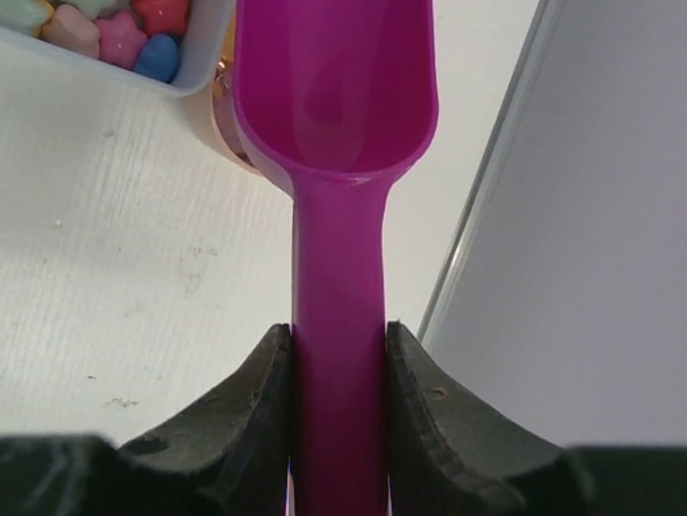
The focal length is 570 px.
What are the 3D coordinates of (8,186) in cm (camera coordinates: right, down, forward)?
(-14.8, -3.1, 25.0)

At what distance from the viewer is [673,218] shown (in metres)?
0.369

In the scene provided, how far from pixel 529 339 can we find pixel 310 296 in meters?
0.340

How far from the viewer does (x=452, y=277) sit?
45.2cm

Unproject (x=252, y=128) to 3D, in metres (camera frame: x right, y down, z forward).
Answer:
(-0.022, -0.031, 0.138)

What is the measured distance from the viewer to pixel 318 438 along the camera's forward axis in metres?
0.122

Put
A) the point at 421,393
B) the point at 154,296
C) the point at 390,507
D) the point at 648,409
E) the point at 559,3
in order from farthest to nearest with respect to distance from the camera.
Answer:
the point at 559,3
the point at 648,409
the point at 154,296
the point at 390,507
the point at 421,393

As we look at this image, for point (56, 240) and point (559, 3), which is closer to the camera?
point (56, 240)

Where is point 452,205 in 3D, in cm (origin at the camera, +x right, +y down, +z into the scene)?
(7.7, -3.7, 40.1)

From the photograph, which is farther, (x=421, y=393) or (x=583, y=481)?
(x=421, y=393)

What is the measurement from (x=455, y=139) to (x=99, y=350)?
25.6 cm

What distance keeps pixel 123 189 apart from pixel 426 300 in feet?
0.746

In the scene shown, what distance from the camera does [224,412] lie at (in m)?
0.087

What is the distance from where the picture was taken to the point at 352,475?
121 mm

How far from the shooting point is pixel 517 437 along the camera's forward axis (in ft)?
0.248

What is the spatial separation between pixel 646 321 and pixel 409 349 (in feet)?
1.025

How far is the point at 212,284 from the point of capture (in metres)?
0.319

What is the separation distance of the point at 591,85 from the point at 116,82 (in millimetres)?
334

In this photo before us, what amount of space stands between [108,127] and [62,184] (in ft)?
0.110

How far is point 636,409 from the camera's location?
0.367m

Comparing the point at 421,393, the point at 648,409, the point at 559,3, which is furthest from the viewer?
the point at 559,3

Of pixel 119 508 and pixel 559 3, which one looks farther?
pixel 559 3

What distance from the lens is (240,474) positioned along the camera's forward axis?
66mm
